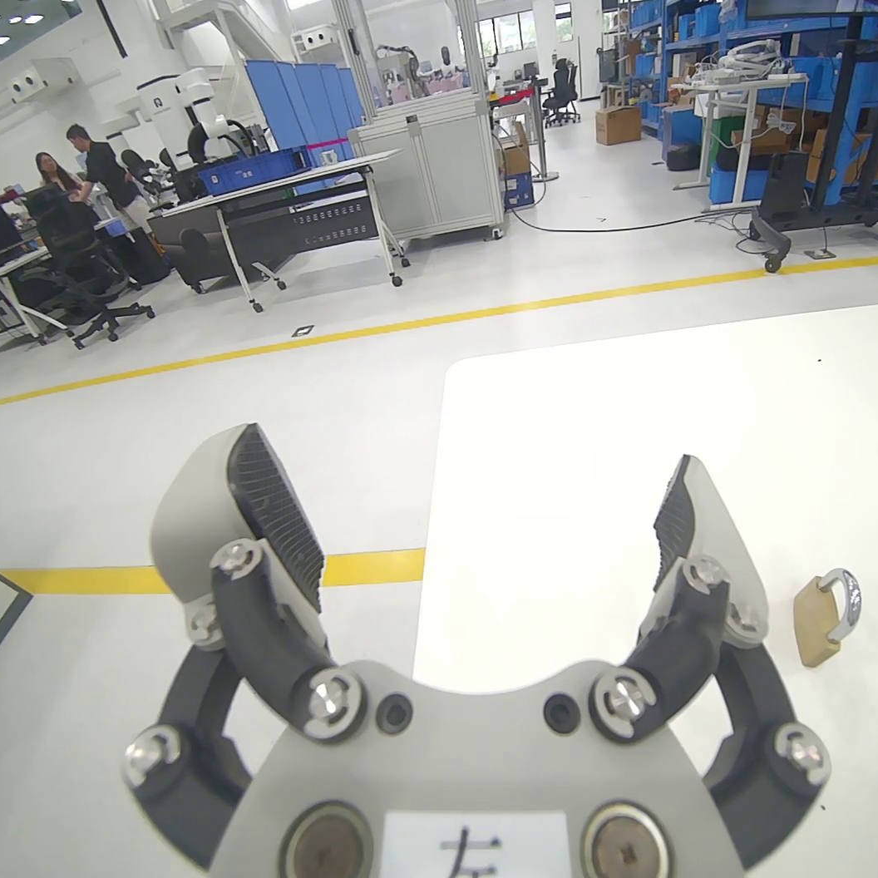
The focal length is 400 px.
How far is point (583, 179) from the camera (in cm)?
406.5
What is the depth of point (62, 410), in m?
2.319
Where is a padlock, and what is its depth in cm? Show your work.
Position in the image: (819, 626)
Opposite edges: (827, 573), (827, 658)
Size in the image = 658 - 573 = 85 px
Physical size ≈ 4.8 cm
Distance = focal length * physical size / size in the image = 400 * 4.8 / 85 = 22.6 cm
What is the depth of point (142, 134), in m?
3.725
